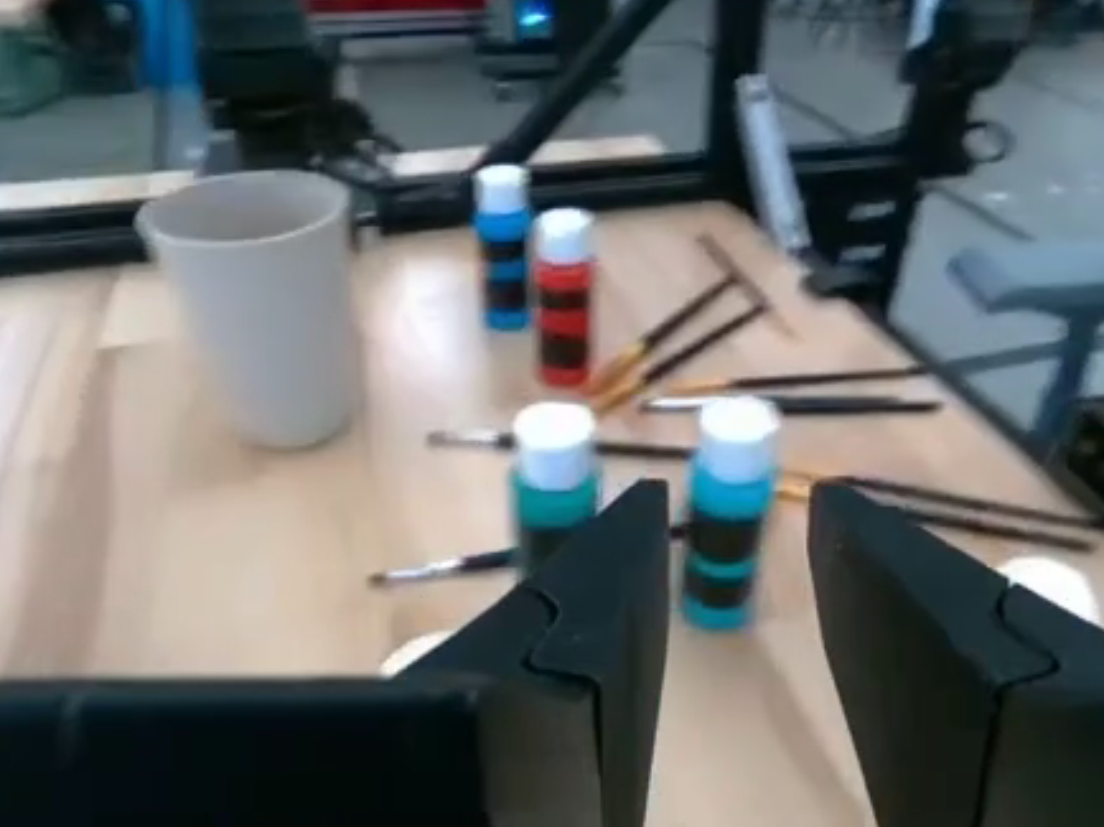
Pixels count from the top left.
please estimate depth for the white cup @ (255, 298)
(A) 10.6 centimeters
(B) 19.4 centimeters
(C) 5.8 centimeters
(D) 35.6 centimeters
D
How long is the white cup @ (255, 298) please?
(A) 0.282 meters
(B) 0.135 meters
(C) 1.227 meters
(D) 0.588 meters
B
